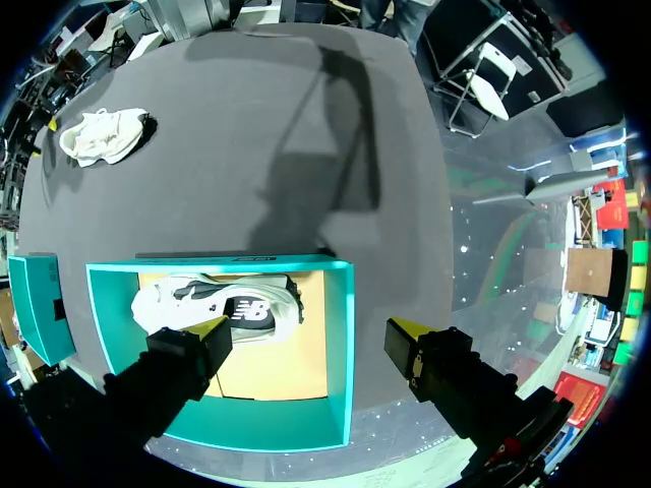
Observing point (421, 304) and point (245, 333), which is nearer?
point (245, 333)

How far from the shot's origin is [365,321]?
14.55 inches

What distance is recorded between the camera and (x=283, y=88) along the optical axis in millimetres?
348

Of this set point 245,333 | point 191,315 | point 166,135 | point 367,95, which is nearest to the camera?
point 191,315

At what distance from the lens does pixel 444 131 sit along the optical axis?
49.69 inches

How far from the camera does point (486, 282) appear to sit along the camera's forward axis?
1326mm

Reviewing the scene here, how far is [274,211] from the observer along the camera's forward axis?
0.347 meters

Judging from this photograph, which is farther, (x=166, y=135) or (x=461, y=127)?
(x=461, y=127)

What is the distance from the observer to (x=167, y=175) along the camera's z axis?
31.8 centimetres

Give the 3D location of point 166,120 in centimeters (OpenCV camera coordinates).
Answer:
(-31.9, -25.9, 31.3)

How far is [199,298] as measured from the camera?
241 mm

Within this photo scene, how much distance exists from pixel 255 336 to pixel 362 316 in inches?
7.76

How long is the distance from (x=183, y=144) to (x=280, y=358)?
0.437 meters

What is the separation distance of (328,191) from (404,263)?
7.61 inches

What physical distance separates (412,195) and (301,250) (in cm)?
23.7

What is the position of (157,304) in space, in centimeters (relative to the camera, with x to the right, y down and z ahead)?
(-23.5, 8.9, 24.1)

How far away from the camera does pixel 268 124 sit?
0.345 meters

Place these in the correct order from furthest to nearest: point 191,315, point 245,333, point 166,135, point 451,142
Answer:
1. point 451,142
2. point 166,135
3. point 245,333
4. point 191,315

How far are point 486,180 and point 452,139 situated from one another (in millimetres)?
471

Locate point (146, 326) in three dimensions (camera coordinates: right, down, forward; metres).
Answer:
(-0.275, 0.134, 0.244)

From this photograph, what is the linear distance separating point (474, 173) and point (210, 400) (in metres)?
1.963

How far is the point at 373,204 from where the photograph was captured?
1.222 ft

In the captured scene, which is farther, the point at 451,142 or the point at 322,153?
the point at 451,142
